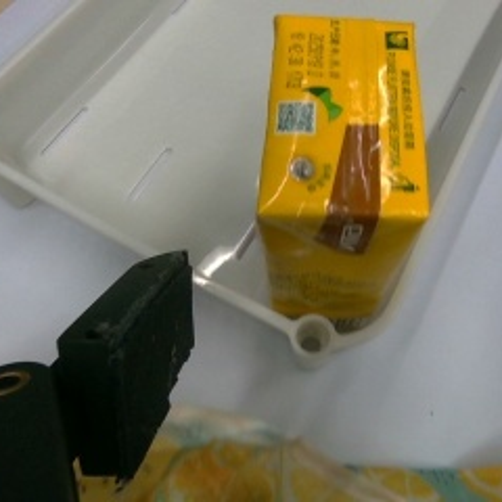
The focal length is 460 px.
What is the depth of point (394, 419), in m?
0.191
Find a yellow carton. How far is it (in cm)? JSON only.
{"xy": [344, 180], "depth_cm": 10.7}
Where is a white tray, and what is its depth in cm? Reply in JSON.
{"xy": [113, 124], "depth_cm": 24.4}
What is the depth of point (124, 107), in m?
0.248
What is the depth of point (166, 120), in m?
0.246
